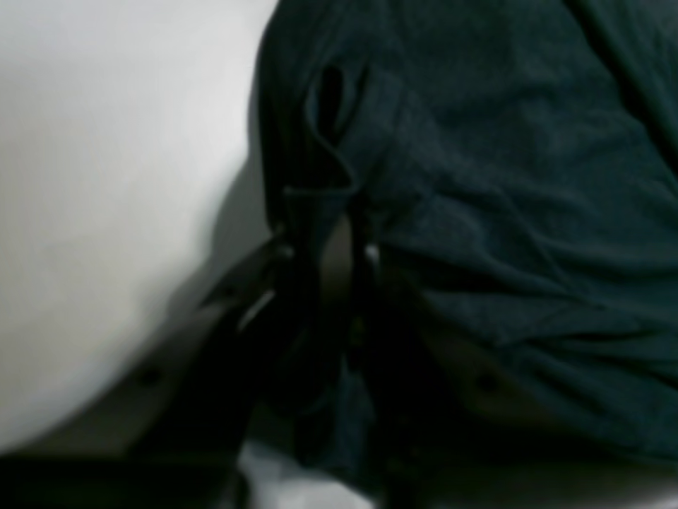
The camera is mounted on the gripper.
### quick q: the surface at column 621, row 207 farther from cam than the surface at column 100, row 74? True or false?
true

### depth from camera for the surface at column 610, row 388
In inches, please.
7 inches

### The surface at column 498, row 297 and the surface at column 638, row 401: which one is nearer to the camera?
the surface at column 498, row 297

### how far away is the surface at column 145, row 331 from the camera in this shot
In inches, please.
4 inches

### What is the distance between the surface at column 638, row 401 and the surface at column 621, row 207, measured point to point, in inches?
4 inches

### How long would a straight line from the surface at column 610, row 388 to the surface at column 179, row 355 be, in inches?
8 inches

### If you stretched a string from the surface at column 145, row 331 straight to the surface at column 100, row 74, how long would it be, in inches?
3 inches

